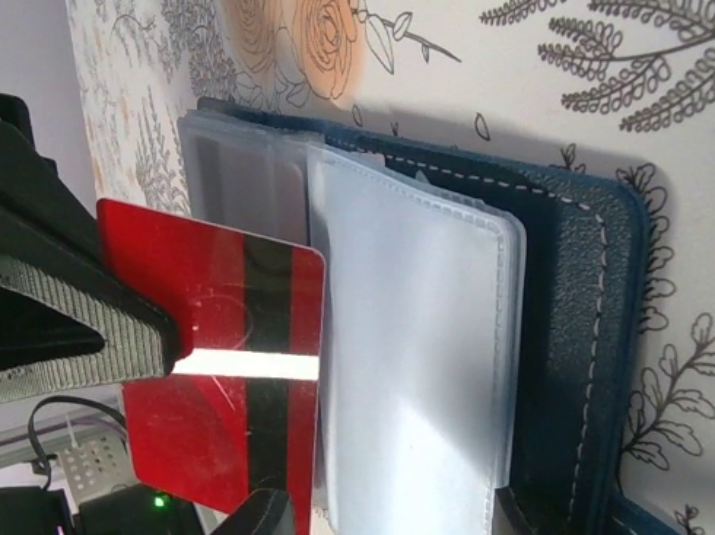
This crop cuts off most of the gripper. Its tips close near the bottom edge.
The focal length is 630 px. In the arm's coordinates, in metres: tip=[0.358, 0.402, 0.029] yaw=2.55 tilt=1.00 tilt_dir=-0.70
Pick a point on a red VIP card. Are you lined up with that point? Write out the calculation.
Red VIP card: at (221, 417)
Where the gripper would land, going straight down: (459, 496)
Gap right in the image ≈ -0.070 m
Gap up in the image ≈ -0.014 m, after correcting for the viewing angle (in raw pixels, the point is above the landing spot)
Image right, in the arm's axes = (cos(yaw), sin(yaw)) = (cos(2.55), sin(2.55)) = (-0.830, 0.558)
Image up, in the arm's axes = (-sin(yaw), cos(yaw)) = (-0.558, -0.830)
Move = gap right × image right + gap up × image up = -0.070 × (-0.830, 0.558) + (-0.014) × (-0.558, -0.830) = (0.066, -0.027) m
New position = tip + move = (0.358, 0.402) + (0.066, -0.027) = (0.424, 0.375) m
Distance to move = √(0.066² + (-0.027)²) = 0.071 m
Lined up (within 0.02 m)? 0.071 ≥ 0.02, so no
